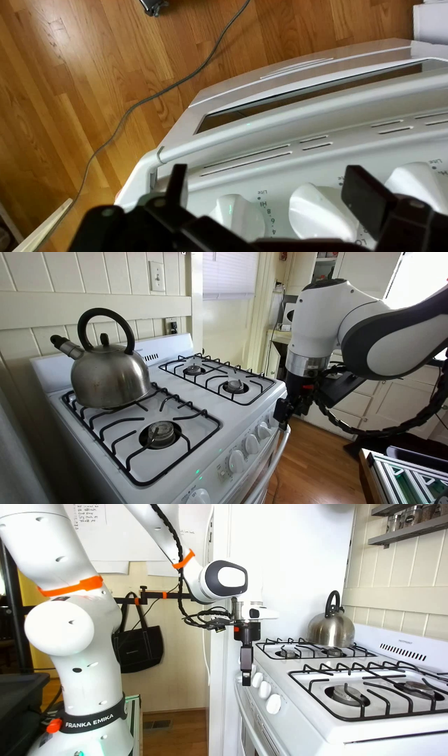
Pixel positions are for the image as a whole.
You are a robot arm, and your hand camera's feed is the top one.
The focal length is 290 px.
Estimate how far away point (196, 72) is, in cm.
108.6
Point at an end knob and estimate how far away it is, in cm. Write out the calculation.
Position in the image: (241, 215)
Opposite edges: (217, 199), (265, 232)
Apparent span = √((265 − 217)² + (232 − 199)²) = 58 px
Actual span ≈ 4.7 cm
Distance = focal length × actual span ÷ apparent span = 290 × 4.7 ÷ 58 = 23.5 cm
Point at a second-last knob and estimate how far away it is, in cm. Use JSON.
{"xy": [321, 213], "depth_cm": 21.0}
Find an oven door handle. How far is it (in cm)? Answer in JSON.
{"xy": [310, 115], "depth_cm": 29.2}
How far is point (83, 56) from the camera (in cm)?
114.9
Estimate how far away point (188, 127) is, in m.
0.581
